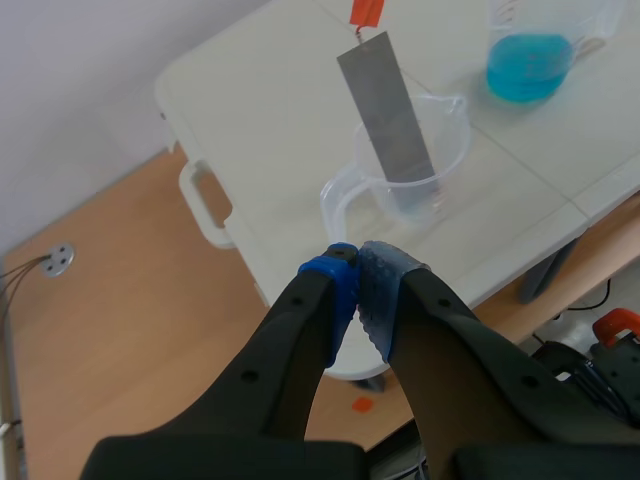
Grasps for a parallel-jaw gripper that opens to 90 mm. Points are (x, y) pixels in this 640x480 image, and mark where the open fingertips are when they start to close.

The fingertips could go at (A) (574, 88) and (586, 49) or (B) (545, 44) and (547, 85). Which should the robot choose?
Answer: B

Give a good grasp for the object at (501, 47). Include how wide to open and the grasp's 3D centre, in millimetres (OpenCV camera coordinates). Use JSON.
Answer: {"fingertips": [[482, 46], [581, 61]], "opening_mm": 89, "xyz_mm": [196, -184, 368]}

